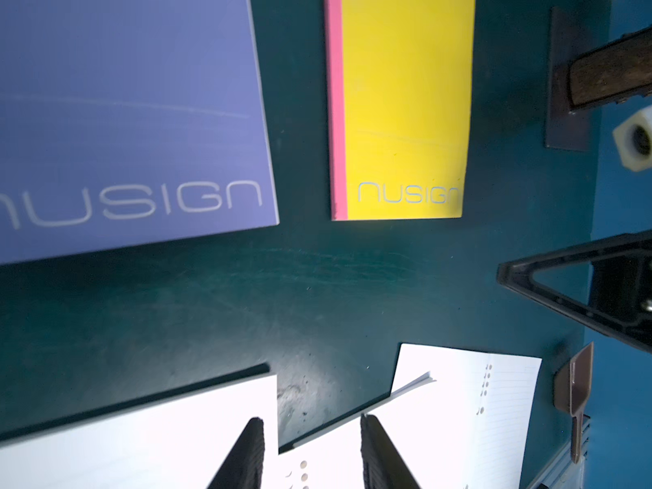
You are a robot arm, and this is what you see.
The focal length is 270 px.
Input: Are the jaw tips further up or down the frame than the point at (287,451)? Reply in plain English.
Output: The jaw tips are further up in the frame.
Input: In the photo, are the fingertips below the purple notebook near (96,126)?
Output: Yes.
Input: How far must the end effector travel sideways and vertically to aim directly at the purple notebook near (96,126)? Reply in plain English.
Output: 0.094 meters to the left and 0.082 meters up, roughly.
